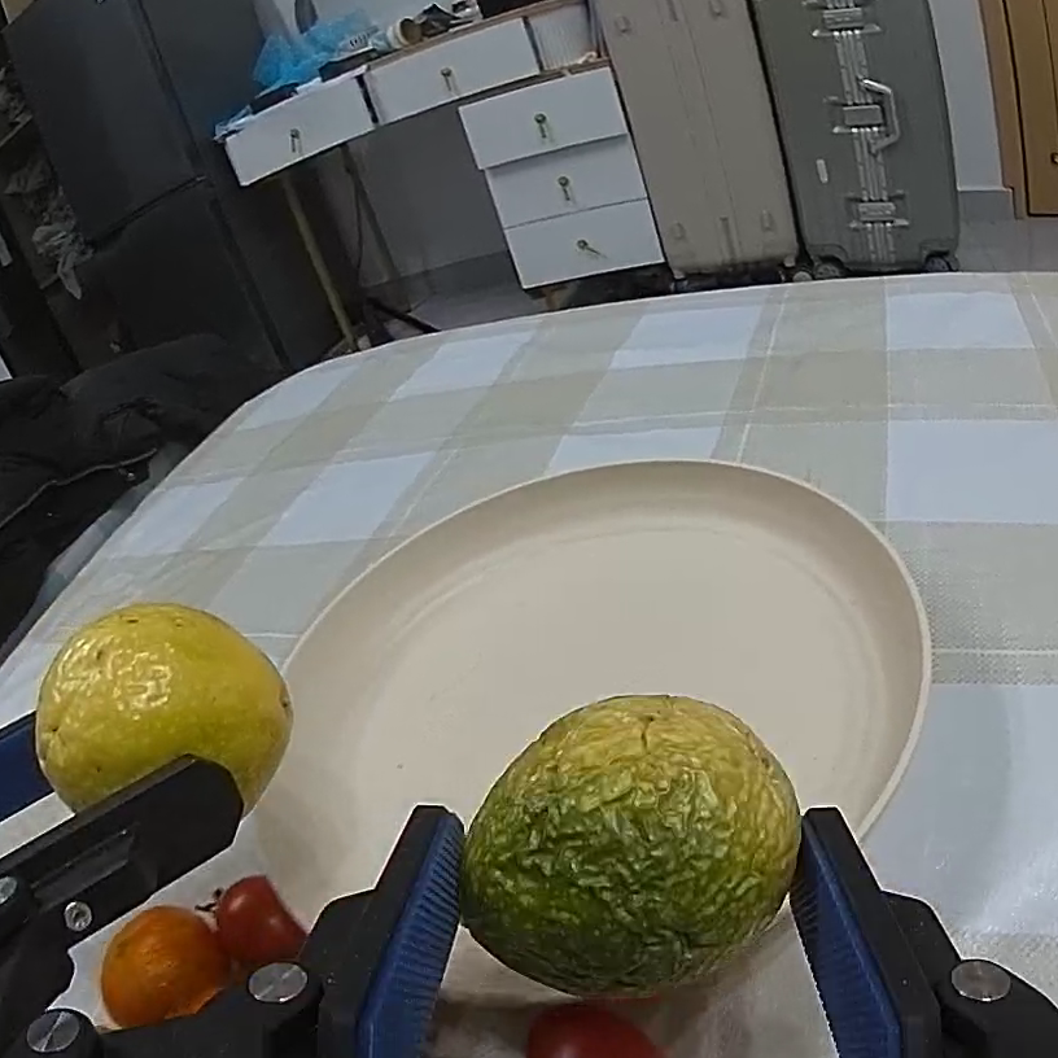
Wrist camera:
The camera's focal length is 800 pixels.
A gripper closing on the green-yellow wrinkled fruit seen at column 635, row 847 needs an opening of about 4.8 cm.
